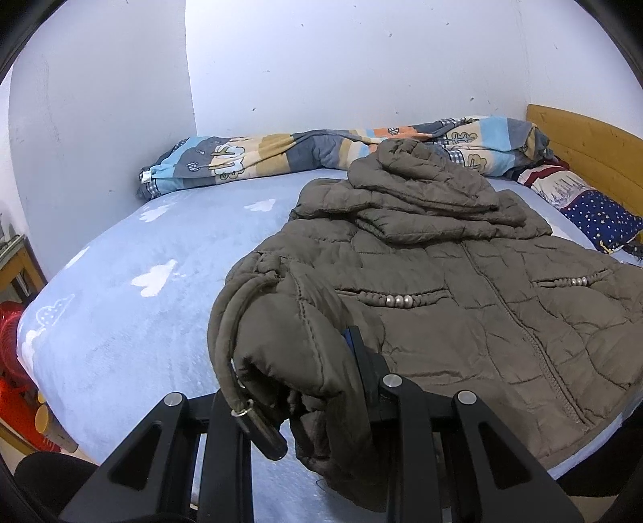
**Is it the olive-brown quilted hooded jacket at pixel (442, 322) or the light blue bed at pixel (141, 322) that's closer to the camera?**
The olive-brown quilted hooded jacket.

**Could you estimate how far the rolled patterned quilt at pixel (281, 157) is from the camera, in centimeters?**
74.6 centimeters.

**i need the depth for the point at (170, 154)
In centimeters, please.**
82.8 centimeters.

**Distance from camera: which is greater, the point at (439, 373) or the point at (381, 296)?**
The point at (381, 296).

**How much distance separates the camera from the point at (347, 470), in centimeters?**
6.6 centimeters.

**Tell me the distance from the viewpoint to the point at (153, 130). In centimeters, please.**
77.3 centimeters.

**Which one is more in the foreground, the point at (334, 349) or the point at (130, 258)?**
The point at (334, 349).

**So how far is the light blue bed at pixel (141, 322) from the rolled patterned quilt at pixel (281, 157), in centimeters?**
66.2 centimeters.

